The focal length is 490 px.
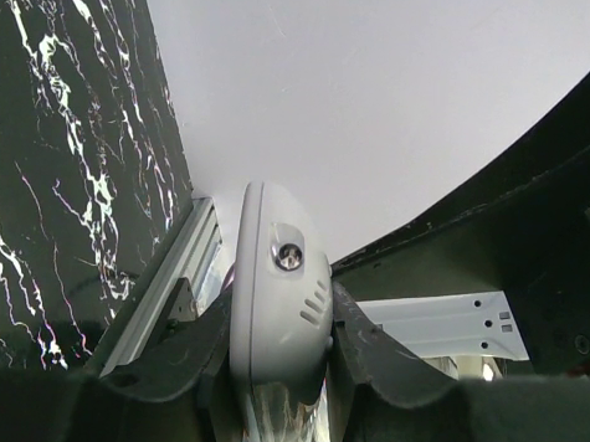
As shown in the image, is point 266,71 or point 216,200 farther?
point 216,200

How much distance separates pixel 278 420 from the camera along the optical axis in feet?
0.32

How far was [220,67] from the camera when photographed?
65.5cm

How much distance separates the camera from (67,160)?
1.159ft

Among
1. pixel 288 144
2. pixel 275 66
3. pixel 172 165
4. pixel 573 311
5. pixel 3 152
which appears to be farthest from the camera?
pixel 288 144

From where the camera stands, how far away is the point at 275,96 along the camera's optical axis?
2.198 ft

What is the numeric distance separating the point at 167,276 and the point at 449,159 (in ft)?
1.39

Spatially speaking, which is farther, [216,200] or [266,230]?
[216,200]

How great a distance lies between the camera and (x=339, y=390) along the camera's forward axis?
0.304ft

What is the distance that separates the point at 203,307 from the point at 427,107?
40.8 cm

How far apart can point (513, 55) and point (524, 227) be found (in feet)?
1.87

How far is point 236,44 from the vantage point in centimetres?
64.1

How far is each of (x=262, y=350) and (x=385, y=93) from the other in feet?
2.04

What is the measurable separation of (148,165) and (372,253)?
1.309ft

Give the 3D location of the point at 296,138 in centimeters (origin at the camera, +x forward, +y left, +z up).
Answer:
(69.4, -0.2, 11.8)

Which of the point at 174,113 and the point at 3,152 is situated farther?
the point at 174,113

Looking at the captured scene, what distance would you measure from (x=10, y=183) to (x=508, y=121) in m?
0.61

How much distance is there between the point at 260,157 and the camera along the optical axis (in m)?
0.71

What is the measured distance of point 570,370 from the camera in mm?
157

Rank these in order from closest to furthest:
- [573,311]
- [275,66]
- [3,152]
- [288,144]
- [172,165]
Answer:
[573,311] → [3,152] → [172,165] → [275,66] → [288,144]

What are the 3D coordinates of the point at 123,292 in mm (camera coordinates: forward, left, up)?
(417, 149, -62)

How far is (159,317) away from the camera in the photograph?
481mm

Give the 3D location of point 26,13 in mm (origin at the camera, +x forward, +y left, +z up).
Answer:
(323, 180, 140)
